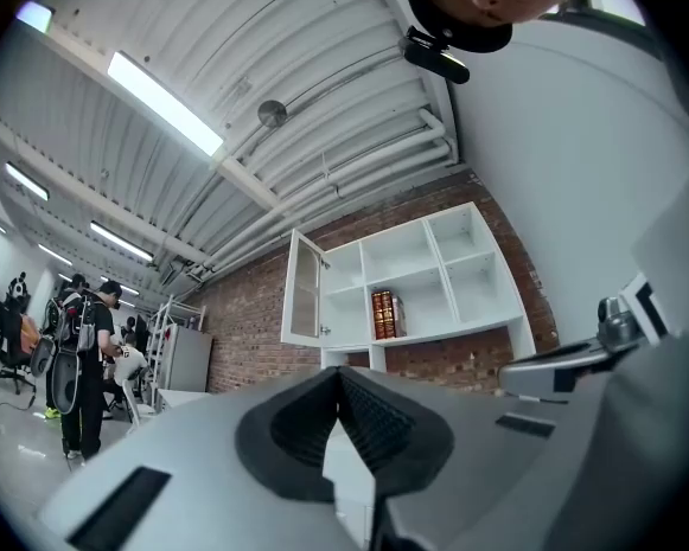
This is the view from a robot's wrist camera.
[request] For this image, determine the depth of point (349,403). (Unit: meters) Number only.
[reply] 0.092
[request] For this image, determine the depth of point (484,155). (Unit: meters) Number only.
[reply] 0.966
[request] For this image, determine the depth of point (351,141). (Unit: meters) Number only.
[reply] 1.423
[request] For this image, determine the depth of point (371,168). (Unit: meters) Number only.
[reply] 1.364
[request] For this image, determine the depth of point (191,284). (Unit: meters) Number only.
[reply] 3.007
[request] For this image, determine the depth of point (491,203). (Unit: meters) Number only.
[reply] 1.078
